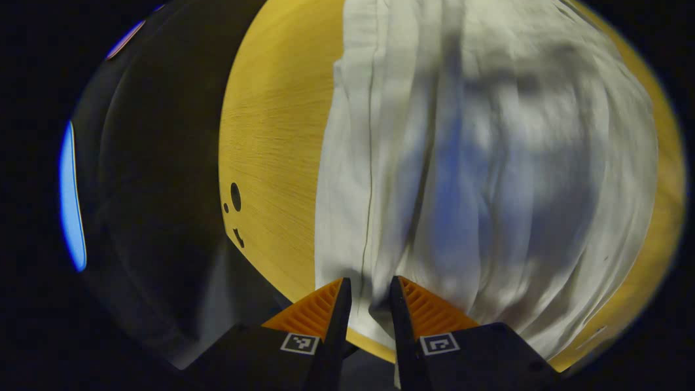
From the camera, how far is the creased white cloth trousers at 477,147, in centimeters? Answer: I'd say 9.1 centimeters.
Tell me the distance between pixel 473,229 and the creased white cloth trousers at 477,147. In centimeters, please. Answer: 5.1 centimeters or so.
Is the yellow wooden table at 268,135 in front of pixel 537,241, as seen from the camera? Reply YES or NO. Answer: NO
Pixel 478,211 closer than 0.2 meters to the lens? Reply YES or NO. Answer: YES
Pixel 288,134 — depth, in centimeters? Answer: About 21.2 centimeters from the camera.
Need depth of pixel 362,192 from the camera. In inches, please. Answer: Looks like 5.5 inches.
